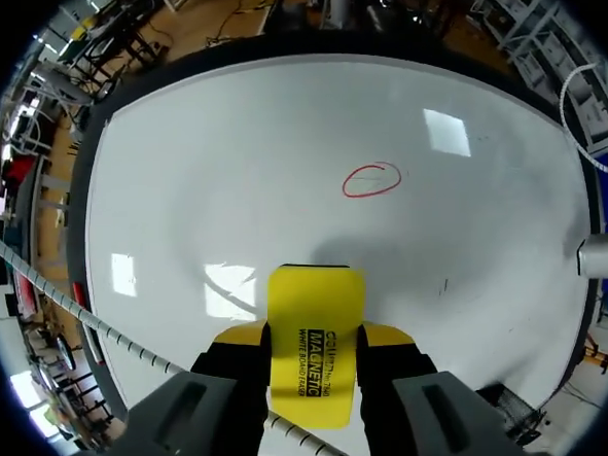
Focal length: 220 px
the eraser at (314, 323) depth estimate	9.2 centimetres
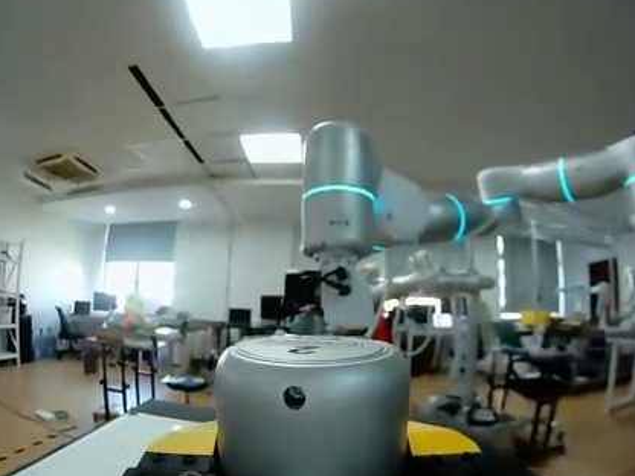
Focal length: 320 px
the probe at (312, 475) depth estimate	6.0 centimetres
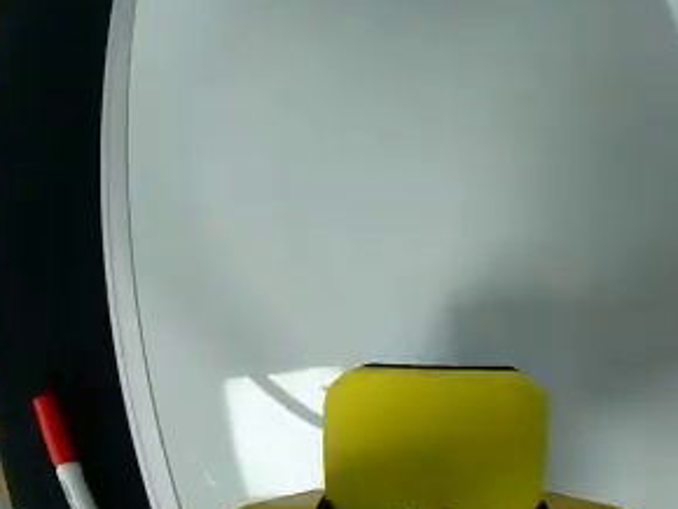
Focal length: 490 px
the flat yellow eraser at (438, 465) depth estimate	9.1 centimetres
